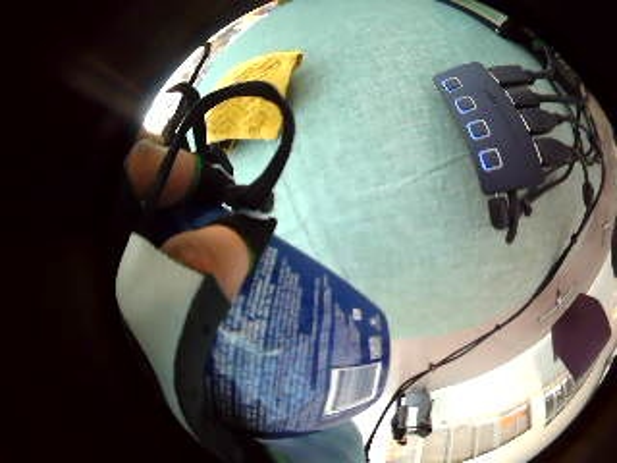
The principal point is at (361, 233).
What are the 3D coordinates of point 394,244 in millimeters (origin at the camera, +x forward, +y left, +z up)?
(130, -27, -9)

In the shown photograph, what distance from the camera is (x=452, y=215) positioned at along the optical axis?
109 mm

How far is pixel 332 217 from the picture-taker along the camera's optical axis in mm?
135

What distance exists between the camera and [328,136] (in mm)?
111

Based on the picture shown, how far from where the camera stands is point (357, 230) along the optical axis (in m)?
0.134

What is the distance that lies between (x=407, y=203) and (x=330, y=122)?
0.091 metres

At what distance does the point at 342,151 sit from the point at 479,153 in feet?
0.316

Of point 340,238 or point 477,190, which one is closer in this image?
point 477,190

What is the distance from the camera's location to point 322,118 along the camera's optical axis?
0.347ft

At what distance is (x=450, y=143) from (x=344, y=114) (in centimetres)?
8.4

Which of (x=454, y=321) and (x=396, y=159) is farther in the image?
(x=454, y=321)

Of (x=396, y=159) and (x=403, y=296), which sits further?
(x=403, y=296)

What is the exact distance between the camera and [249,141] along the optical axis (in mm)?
128

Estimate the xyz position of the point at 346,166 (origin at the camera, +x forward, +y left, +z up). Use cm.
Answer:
(11.7, 1.2, 5.2)

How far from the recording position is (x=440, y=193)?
10.6 cm

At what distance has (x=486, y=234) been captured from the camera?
0.106 meters

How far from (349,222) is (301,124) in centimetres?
9.9

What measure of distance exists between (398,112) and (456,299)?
0.177 m

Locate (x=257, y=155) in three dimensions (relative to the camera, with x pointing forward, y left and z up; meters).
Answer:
(0.131, 0.112, 0.084)

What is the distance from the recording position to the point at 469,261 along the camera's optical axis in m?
0.118

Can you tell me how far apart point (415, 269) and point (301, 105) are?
181 mm
